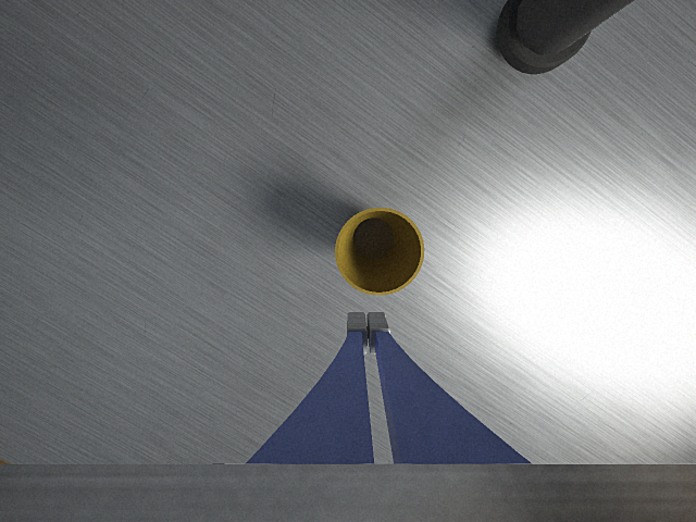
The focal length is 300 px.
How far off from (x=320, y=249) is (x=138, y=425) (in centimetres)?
37.6

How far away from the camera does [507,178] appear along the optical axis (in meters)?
0.349

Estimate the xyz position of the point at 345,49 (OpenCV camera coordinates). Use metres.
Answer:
(-0.003, -0.233, 0.328)

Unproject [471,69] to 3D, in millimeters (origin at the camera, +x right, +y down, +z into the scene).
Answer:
(136, -212, 328)

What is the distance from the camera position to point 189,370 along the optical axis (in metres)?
0.412

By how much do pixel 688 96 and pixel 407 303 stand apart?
0.385 meters

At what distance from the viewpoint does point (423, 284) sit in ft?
1.240

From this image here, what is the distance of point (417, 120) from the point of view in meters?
0.340

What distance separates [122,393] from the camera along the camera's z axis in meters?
0.423

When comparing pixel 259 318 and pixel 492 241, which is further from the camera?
pixel 259 318

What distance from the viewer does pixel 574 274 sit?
370mm

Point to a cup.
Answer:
(380,251)

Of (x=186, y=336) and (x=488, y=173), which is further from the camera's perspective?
(x=186, y=336)

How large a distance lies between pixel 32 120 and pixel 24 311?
0.249 metres

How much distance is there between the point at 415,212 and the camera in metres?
0.360

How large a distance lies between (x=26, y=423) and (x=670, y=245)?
905mm

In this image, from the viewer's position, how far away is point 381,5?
318mm
